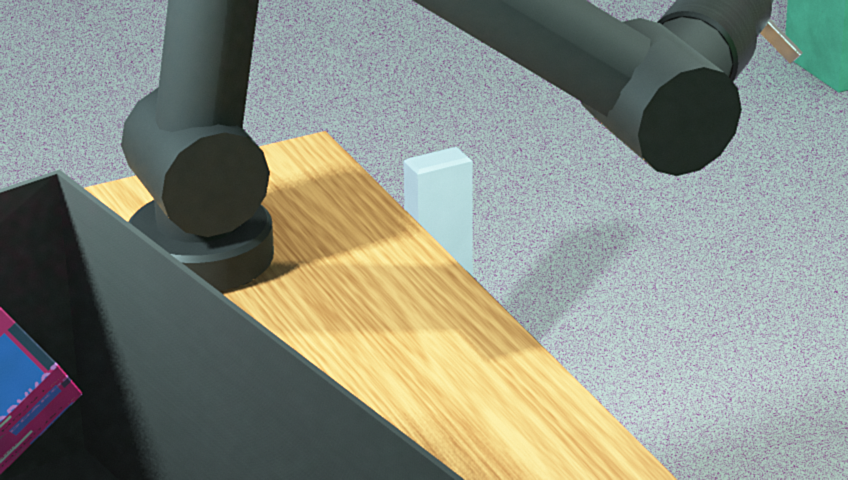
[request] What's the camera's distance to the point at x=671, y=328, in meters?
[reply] 3.1
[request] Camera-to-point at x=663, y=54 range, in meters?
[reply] 1.8
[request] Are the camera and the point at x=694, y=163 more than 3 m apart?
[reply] no
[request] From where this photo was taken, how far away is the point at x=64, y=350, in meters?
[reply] 1.7
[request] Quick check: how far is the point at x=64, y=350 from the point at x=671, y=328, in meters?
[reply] 1.6
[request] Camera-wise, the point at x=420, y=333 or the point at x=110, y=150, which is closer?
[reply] point at x=420, y=333
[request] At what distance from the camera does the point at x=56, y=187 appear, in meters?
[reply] 1.6
